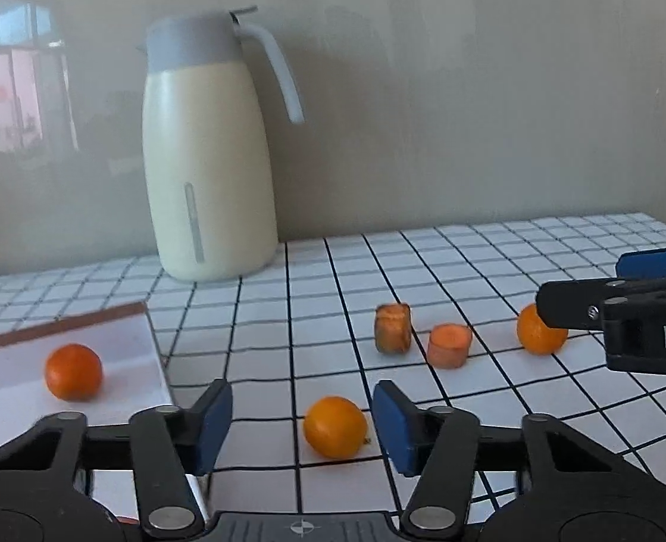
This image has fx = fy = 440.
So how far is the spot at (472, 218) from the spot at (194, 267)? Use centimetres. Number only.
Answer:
36.4
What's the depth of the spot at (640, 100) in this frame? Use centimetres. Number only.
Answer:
53.8
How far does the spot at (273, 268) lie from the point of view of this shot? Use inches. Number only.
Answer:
18.5
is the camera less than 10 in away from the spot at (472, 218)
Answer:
no
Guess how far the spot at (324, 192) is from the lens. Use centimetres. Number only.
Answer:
54.3
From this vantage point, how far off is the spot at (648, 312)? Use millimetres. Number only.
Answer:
100
